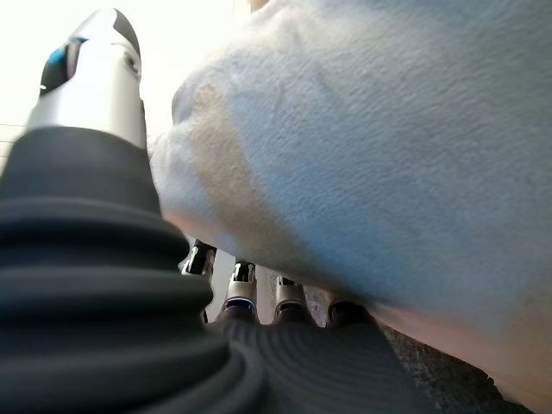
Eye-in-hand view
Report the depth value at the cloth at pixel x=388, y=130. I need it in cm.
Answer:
Estimated at 5.7 centimetres.
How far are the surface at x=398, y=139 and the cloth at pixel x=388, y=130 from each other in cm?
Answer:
Around 0.3 centimetres.
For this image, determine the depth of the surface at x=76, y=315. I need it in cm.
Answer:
Its depth is about 4.1 centimetres.
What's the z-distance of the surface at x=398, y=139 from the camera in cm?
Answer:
5.7 centimetres or so.
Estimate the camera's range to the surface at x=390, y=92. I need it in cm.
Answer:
Roughly 5.5 centimetres from the viewpoint.
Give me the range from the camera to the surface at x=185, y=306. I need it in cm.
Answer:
Estimated at 5.5 centimetres.
